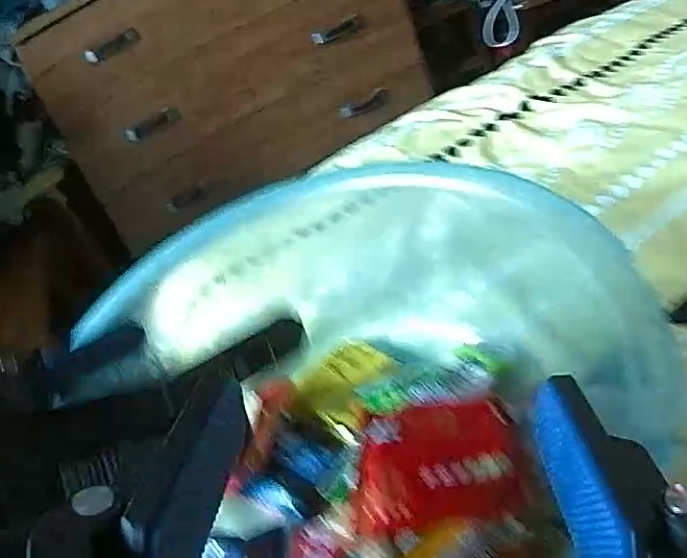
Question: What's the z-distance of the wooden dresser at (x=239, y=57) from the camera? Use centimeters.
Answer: I'd estimate 107.1 centimeters.

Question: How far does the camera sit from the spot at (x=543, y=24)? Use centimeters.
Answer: Around 123.2 centimeters.

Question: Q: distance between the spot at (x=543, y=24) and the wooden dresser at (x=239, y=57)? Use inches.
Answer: Close to 28.0 inches.

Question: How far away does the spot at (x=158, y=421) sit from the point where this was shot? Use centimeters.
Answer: The camera is 13.3 centimeters from the spot at (x=158, y=421).

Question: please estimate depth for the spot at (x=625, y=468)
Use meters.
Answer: Somewhere near 0.087 meters.

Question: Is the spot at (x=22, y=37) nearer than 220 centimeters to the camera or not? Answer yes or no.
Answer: Yes

